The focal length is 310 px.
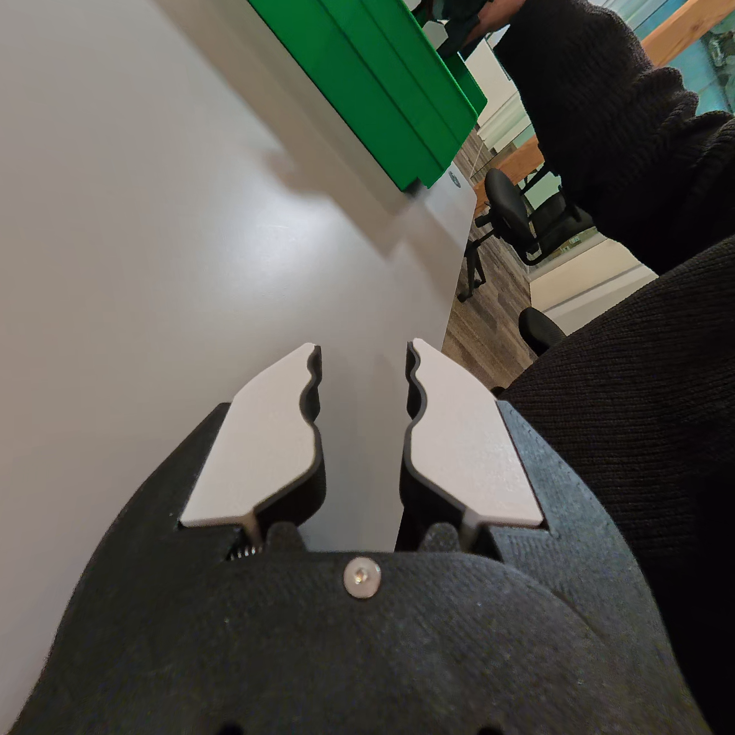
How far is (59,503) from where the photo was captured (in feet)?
0.31

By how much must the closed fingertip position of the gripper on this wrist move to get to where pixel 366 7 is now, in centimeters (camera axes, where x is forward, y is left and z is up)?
(12.5, 0.0, 30.4)

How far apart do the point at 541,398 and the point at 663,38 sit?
9.634 feet

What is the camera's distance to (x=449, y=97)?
28.9cm

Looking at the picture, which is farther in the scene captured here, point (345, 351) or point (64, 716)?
point (345, 351)

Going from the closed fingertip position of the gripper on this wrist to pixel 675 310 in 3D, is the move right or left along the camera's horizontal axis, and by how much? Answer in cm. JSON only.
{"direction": "right", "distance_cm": 23.2}

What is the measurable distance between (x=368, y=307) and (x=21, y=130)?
0.611 feet

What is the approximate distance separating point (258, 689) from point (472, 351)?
2083 mm

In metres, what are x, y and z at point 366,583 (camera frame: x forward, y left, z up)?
(0.052, 0.000, -0.036)

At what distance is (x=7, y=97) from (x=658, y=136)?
1.618 feet

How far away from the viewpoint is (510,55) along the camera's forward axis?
367 millimetres

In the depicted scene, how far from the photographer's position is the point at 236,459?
0.245 feet

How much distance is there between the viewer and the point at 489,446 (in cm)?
7.7

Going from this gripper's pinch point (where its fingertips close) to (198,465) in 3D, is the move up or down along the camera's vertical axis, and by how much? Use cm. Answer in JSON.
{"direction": "down", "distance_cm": 3.3}

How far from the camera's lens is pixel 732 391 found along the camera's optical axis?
0.626 ft

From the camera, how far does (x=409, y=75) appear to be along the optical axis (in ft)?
0.95

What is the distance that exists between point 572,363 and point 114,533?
31.2 centimetres

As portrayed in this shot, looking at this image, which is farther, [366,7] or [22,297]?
[366,7]

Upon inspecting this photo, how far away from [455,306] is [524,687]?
218.2 cm

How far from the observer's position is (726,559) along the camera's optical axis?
16.7cm

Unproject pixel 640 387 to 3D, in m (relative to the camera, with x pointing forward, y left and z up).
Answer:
(0.226, -0.200, -0.014)

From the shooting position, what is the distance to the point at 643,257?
0.37 m

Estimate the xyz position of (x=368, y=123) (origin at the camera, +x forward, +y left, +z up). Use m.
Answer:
(0.331, -0.001, 0.262)

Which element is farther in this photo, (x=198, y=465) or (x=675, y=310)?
(x=675, y=310)

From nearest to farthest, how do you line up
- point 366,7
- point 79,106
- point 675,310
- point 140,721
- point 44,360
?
point 140,721, point 44,360, point 79,106, point 675,310, point 366,7

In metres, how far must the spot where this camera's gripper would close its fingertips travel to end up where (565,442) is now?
0.20

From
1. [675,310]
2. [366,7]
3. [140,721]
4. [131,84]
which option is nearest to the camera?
[140,721]
